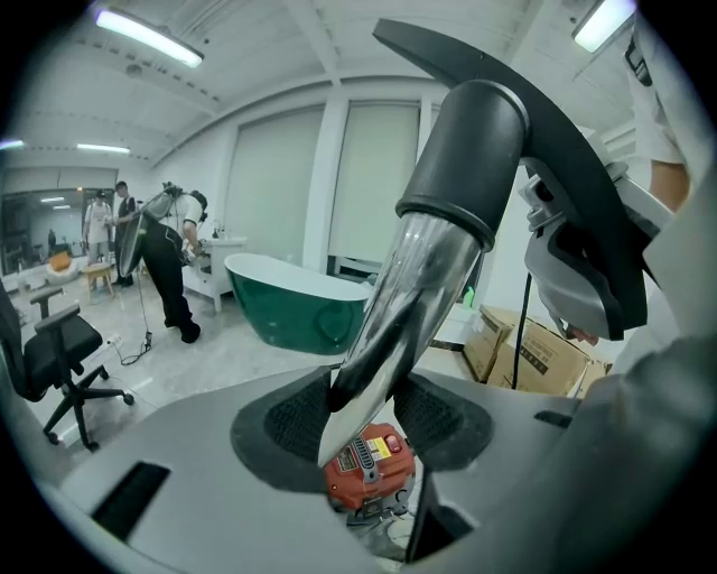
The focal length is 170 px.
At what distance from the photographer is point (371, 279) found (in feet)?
7.03

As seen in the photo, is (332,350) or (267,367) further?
(332,350)

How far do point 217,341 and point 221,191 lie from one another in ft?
6.68

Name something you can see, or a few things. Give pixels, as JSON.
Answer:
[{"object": "red vacuum canister", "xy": [368, 465]}, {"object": "chrome vacuum wand", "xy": [408, 292]}]

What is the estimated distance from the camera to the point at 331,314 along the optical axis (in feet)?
3.81

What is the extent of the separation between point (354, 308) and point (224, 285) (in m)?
1.55

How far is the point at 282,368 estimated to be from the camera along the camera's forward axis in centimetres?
105.8

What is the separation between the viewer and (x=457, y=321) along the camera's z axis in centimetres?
151.1

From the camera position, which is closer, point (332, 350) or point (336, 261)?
point (332, 350)

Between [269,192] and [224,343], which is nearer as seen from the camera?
[224,343]

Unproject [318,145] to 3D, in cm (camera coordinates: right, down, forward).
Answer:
(-43.2, -142.6, 142.5)

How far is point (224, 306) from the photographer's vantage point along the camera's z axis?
5.541ft

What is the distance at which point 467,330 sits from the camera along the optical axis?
1492 mm

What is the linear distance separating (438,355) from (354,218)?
5.260 feet

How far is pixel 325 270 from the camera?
1.84m

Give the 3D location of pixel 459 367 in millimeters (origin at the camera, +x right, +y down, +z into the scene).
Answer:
(890, 749, 1310)

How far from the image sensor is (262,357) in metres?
1.11

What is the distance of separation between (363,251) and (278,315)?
104.0 cm
